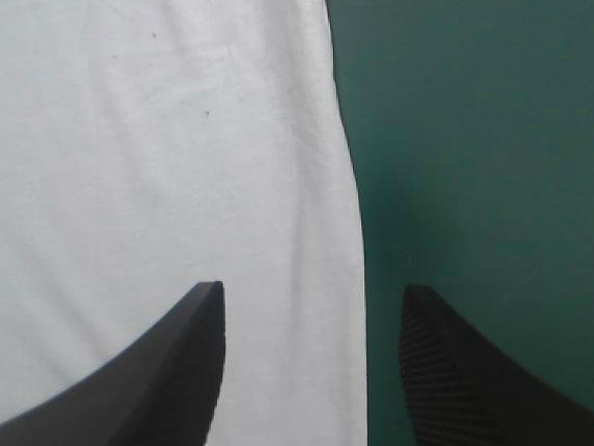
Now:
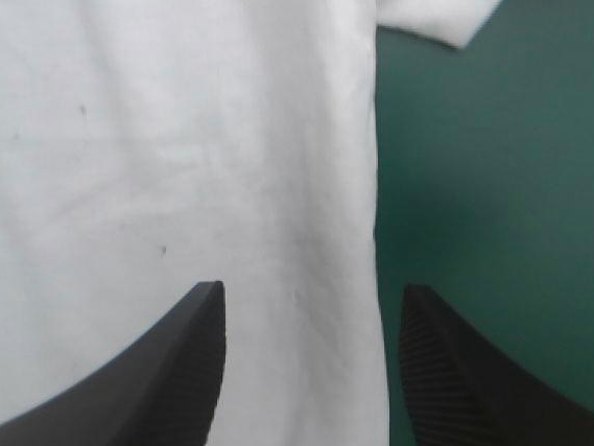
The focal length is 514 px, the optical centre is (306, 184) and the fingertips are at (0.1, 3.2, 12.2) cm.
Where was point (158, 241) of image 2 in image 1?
[204, 108]
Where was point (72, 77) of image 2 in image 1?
[147, 17]
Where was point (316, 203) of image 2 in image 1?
[297, 61]
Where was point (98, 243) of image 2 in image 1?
[167, 115]
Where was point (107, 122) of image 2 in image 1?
[168, 41]
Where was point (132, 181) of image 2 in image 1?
[186, 73]
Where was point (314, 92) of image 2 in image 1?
out of view
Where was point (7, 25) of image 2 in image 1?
out of view
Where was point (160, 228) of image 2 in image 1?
[204, 100]
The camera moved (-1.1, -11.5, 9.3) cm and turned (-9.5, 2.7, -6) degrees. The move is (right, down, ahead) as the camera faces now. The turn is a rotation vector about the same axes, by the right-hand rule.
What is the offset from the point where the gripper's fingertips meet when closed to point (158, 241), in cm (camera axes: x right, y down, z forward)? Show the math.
Same point in image 1: (204, 108)
Lens distortion: small
With the camera's turn undone = (204, 108) rotated by (9.5, -2.7, 6) degrees = (187, 4)
Shift in y = 4 - 241 = -237 px
Pixels from centre = 4 - 184 = -180 px
Depth = (focal length × move down - pixels from centre × move ahead) / shift = (514 × (-11.5) - (-180) × 9.3) / (-237) = (-5911 - (-1674)) / (-237) = -4237 / (-237) = 17.9 cm
Right of the camera = (x - centre x) × depth / focal length = (158 - 306) × 17.9 / 514 = -5.2 cm
Down from the camera = (y - centre y) × depth / focal length = (241 - 184) × 17.9 / 514 = 2.0 cm
From the fingertips = (right, down, depth) - fingertips = (-5.2, 2.0, 17.9) - (0.1, 3.2, 12.2) = (-5.3, -1.2, 5.7) cm
Would the fingertips close on that exact spot? no
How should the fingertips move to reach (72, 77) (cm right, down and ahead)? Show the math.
Same point in image 1: (147, 17)
Lens distortion: small
With the camera's turn undone = (147, 17) rotated by (9.5, -2.7, 6) degrees = (132, -106)
Shift in y = -106 - 77 = -183 px
Pixels from centre = -106 - 184 = -290 px
Depth = (focal length × move down - pixels from centre × move ahead) / shift = (514 × (-11.5) - (-290) × 9.3) / (-183) = (-5911 - (-2697)) / (-183) = -3214 / (-183) = 17.6 cm
Right of the camera = (x - centre x) × depth / focal length = (72 - 306) × 17.6 / 514 = -8.0 cm
Down from the camera = (y - centre y) × depth / focal length = (77 - 184) × 17.6 / 514 = -3.7 cm
From the fingertips = (right, down, depth) - fingertips = (-8.0, -3.7, 17.6) - (0.1, 3.2, 12.2) = (-8.1, -6.9, 5.4) cm
Would the fingertips close on that exact spot? no
